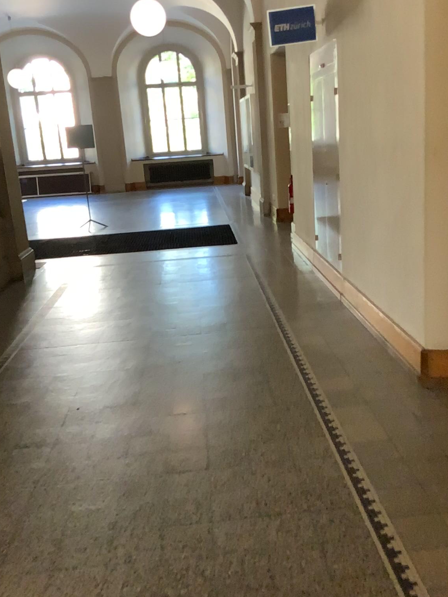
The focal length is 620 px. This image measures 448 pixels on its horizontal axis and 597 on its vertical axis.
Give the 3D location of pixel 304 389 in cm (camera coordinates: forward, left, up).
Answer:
(372, -48, -54)

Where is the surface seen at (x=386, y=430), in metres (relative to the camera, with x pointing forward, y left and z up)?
(3.15, -0.83, -0.67)

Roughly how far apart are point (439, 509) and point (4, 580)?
168cm

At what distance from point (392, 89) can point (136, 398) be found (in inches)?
95.5

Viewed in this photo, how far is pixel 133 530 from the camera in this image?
2533 millimetres

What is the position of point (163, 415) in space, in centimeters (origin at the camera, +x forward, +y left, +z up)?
(351, 34, -66)

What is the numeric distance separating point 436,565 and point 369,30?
3.30 metres

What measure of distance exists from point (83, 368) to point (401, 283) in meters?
2.20

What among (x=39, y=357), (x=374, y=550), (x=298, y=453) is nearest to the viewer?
(x=374, y=550)

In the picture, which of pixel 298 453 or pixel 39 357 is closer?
pixel 298 453

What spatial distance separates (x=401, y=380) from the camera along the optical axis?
12.3 ft

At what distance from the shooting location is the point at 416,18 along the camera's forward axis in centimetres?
316

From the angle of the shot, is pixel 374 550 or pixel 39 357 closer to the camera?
pixel 374 550

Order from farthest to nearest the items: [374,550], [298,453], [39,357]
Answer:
[39,357]
[298,453]
[374,550]

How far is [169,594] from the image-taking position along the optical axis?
2179 mm

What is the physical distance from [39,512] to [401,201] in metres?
2.62

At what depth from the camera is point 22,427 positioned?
3514 millimetres

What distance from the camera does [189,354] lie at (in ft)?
14.5

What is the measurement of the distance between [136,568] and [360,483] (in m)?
1.01

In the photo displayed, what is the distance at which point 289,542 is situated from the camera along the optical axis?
239 centimetres

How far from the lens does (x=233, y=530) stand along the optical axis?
2482 millimetres

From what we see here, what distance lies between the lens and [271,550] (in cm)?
235
